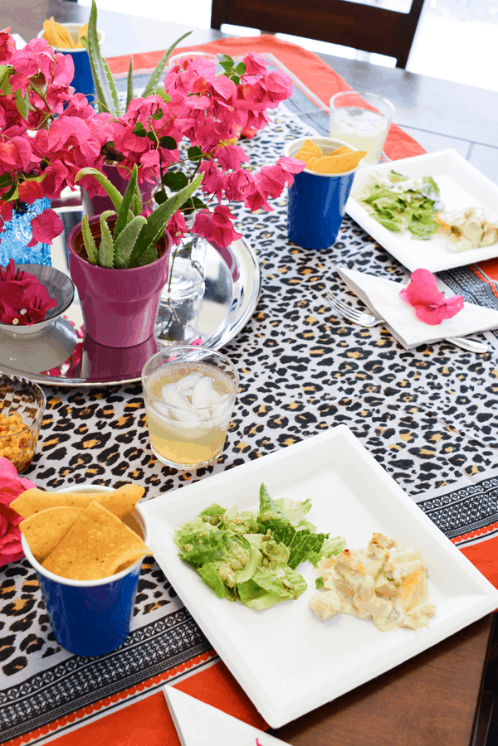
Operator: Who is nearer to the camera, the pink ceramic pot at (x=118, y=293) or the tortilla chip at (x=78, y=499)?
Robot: tortilla chip
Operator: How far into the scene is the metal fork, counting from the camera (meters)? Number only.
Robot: 1.053
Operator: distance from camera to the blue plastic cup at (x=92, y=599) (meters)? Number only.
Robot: 0.712
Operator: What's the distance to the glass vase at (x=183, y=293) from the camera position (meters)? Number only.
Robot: 1.033
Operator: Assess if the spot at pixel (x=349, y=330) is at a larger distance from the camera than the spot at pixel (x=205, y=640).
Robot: Yep.
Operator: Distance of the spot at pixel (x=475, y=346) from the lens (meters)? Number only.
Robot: 1.033
